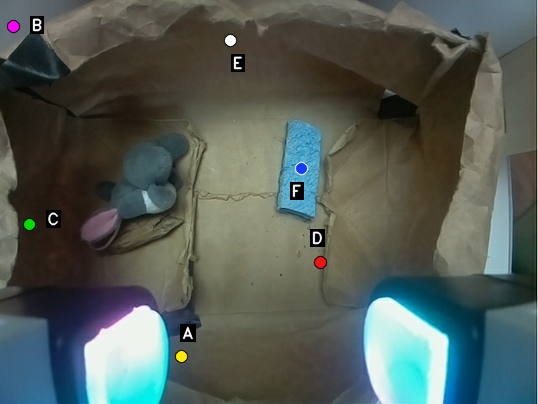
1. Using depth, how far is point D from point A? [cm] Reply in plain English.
Point A lies at a distance from point D of about 12.6 centimetres.
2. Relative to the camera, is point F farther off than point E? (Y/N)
Y
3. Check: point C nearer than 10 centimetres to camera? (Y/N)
N
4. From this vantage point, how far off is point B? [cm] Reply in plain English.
The depth at point B is 20.6 centimetres.
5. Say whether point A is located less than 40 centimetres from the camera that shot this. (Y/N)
Y
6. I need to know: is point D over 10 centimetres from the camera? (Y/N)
Y
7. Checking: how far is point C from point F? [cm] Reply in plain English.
The distance of point C from point F is about 18.1 centimetres.
